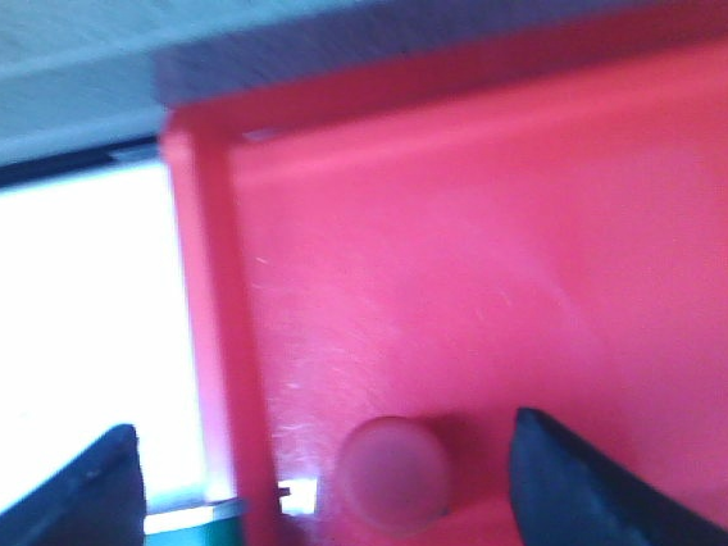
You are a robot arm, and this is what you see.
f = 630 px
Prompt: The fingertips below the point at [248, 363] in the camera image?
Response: Yes.

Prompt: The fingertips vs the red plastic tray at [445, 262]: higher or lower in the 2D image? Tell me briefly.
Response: The fingertips are lower in the 2D image.

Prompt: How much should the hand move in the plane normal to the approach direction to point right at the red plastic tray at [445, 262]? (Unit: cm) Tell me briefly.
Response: Shift 5.6 cm to the right and 2.2 cm down.

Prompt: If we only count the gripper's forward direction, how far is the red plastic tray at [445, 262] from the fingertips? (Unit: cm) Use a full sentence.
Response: Along where the gripper points, the separation between its tips and the red plastic tray is 19.1 cm.

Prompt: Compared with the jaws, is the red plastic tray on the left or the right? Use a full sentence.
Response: Aligning the TCP with the red plastic tray requires a shift to the right.

